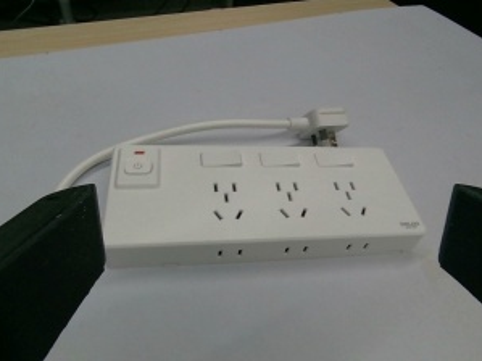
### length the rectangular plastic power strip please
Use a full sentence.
Based on the photo, the length of the rectangular plastic power strip is estimated at 20.6 cm.

